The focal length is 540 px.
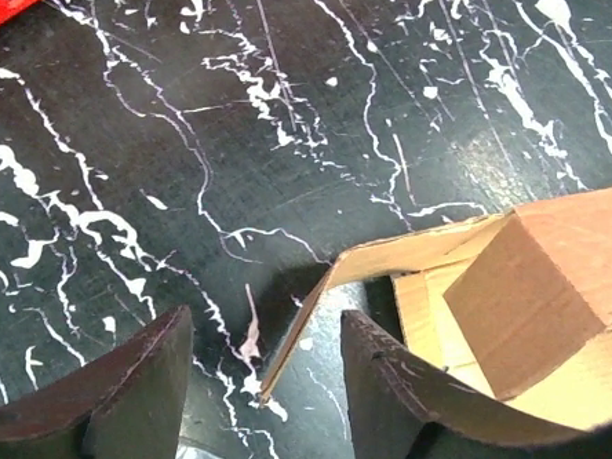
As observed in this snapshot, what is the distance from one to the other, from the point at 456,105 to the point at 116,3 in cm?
17.2

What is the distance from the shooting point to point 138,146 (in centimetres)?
24.9

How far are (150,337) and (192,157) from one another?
0.149 m

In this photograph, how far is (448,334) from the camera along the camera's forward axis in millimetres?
240

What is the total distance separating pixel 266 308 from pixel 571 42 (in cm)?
20.4

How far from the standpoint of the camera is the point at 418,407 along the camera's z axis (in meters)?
0.082

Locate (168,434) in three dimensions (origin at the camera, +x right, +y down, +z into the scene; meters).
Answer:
(-0.031, 0.046, 0.117)

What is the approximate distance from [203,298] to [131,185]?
0.204 feet

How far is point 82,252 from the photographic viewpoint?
240 millimetres

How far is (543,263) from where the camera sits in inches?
5.85

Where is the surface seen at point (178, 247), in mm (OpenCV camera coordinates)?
(-59, 8, 246)

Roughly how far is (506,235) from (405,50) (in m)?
0.142

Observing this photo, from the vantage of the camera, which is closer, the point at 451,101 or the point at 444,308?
the point at 444,308

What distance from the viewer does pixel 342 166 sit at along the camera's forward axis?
0.260 meters

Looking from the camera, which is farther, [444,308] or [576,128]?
[576,128]

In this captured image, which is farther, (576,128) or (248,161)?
(576,128)

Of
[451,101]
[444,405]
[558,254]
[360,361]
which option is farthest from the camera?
[451,101]

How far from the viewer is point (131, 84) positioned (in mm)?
252

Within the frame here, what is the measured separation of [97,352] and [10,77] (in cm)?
13.4

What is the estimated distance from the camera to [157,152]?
25.0 cm

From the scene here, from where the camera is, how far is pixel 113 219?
9.58 inches

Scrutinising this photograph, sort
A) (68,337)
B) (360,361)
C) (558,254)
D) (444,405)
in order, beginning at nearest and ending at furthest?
1. (444,405)
2. (360,361)
3. (558,254)
4. (68,337)

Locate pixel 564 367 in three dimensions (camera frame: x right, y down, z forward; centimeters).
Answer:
(12.4, 6.6, 26.3)
